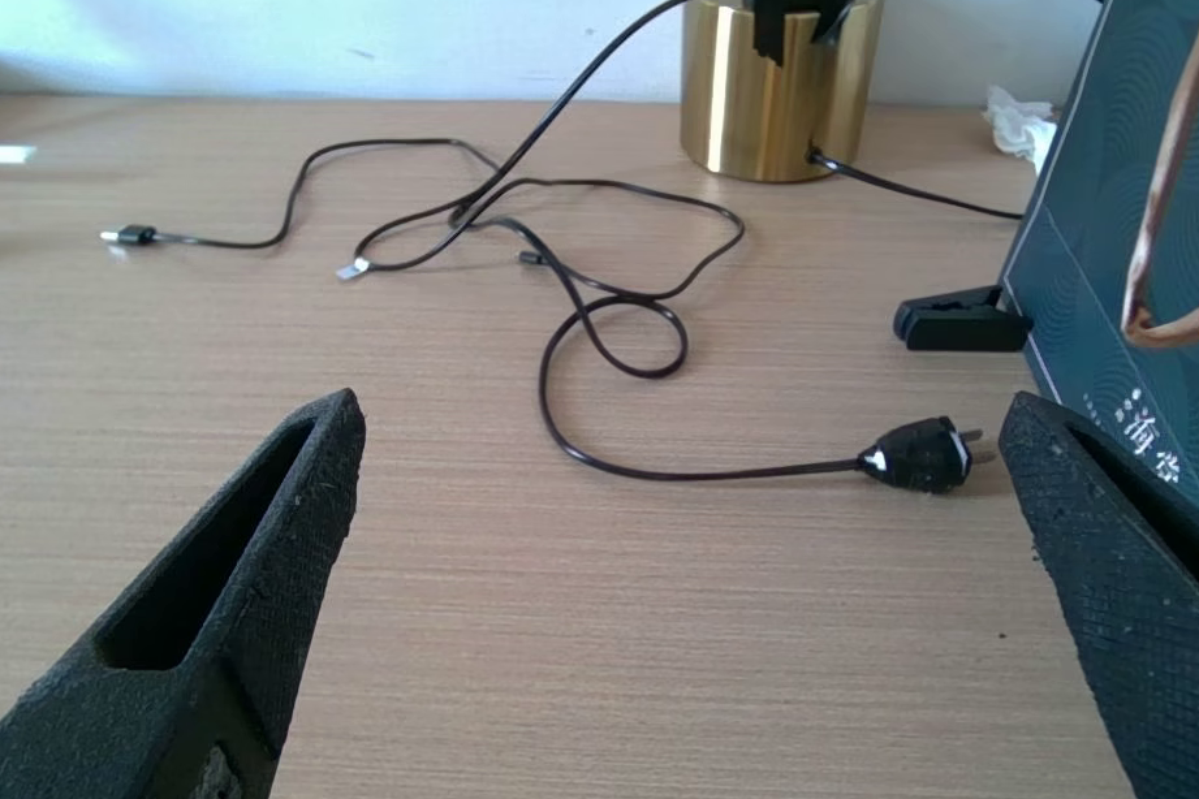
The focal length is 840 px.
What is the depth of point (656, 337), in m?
0.432
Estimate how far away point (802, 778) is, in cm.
27.5
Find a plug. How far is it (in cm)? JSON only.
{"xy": [923, 458], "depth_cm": 34.9}
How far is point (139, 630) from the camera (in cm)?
7.8
